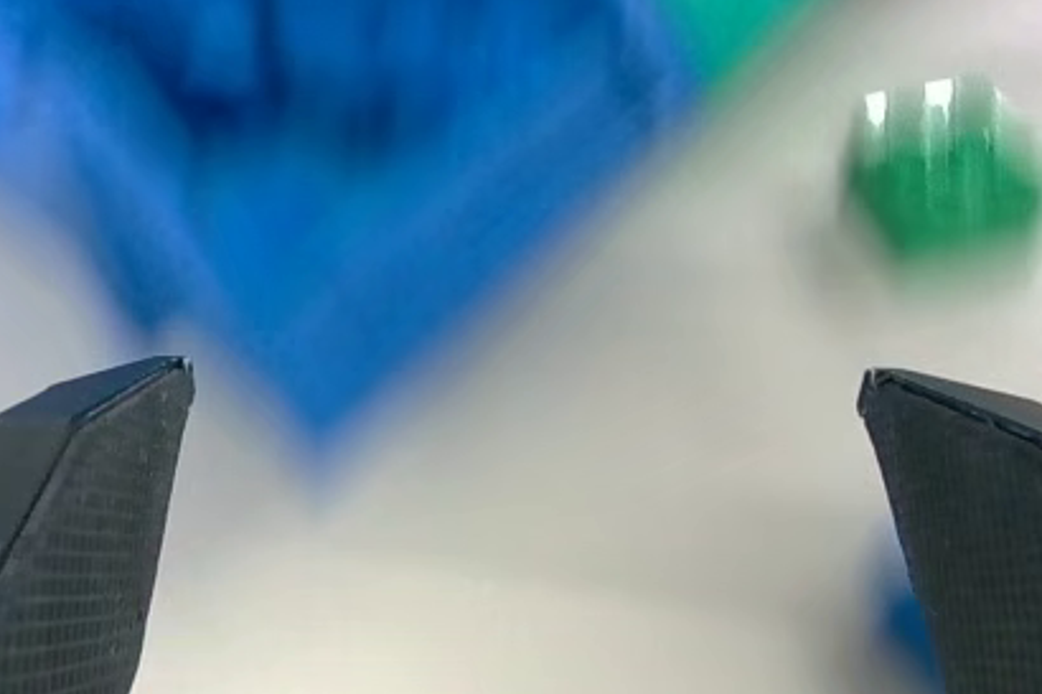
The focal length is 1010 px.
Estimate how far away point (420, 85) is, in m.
0.23
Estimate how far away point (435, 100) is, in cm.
22.7
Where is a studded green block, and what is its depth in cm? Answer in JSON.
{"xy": [946, 166], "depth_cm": 22.0}
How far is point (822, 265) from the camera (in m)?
0.21
